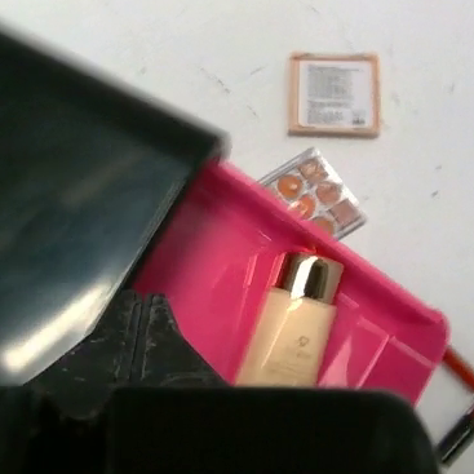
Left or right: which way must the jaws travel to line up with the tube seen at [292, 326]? I'm going with right.
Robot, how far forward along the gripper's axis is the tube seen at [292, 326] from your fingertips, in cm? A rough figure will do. 4 cm or so.
